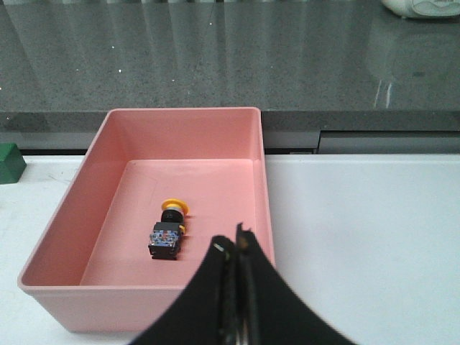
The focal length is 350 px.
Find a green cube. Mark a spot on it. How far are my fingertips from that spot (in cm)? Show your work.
Where the fingertips would meet: at (236, 261), depth ≈ 11.7 cm
Green cube: at (11, 161), depth ≈ 57.7 cm
Forward = object depth − fingertip depth = 57.7 − 11.7 = 46.0 cm
Right of the fingertips ≈ -35.2 cm
Down from the fingertips ≈ -3.6 cm
Distance = √(forward² + right² + down²) = √(46.0² + (-35.2)² + (-3.6)²) = 58.0 cm
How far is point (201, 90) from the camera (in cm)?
62.6
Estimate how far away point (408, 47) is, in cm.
74.9
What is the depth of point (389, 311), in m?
0.403
